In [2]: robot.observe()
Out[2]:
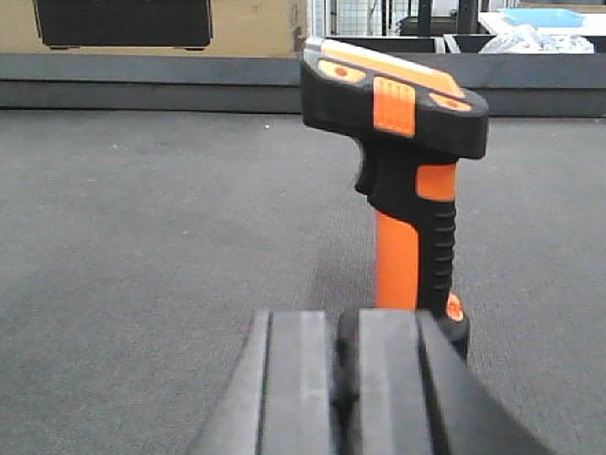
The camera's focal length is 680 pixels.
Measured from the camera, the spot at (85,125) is 904 mm away.
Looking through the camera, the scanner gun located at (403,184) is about 344 mm away.
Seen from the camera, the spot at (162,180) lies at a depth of 702 mm.
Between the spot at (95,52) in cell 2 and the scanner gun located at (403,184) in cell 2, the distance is 757 mm.
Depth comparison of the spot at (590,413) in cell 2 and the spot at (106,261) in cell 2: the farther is the spot at (106,261) in cell 2.
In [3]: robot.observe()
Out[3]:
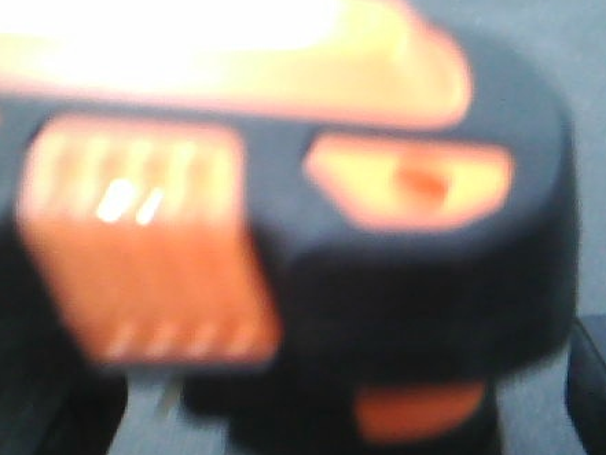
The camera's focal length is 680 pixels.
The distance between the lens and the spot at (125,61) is 66 mm.
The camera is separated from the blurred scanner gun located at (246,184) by 59 mm.
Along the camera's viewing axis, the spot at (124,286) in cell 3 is 62 mm out.
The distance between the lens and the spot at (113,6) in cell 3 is 73 mm.
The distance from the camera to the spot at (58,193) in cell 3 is 58 mm.
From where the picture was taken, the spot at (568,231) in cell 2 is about 564 mm away.
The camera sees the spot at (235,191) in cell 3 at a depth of 59 mm.
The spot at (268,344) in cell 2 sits 108 mm from the camera.
